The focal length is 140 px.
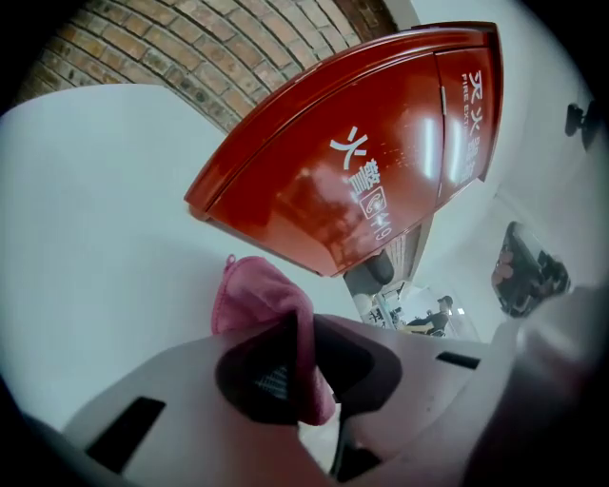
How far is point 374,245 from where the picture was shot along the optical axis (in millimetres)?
278

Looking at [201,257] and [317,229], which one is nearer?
[201,257]

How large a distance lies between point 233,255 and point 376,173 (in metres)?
0.186

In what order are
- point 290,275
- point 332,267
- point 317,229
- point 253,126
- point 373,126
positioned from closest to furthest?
point 253,126
point 373,126
point 317,229
point 290,275
point 332,267

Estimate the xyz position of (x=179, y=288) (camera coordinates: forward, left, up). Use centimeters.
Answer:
(8.8, 9.6, -3.5)

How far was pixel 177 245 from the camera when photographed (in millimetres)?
102

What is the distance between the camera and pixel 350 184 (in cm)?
14.7

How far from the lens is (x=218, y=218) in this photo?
0.130 m

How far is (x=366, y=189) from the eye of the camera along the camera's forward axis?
15.9 cm

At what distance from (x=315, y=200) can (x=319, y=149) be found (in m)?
0.053

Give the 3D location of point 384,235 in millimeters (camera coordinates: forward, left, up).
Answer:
(258, -161, 18)

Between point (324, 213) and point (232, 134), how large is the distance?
12.4 centimetres

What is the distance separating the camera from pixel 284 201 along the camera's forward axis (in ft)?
0.461

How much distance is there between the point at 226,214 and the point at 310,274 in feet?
0.719

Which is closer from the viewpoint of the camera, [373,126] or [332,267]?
[373,126]

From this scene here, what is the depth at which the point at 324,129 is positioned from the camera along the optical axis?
0.098 meters

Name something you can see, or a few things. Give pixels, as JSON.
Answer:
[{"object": "cloth", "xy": [259, 298]}]

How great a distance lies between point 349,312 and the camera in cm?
39.8
